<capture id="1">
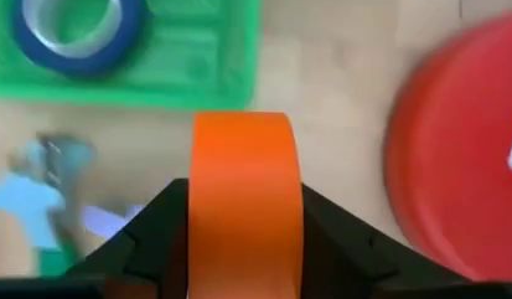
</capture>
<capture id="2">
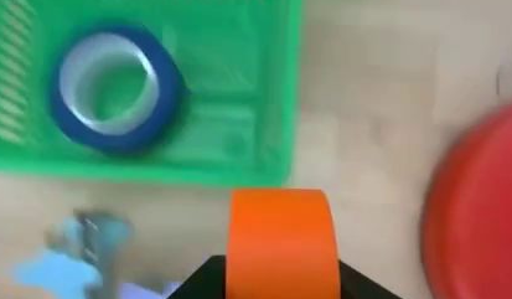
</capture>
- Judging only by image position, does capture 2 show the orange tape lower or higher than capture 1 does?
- Lower
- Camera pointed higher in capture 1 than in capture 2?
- No
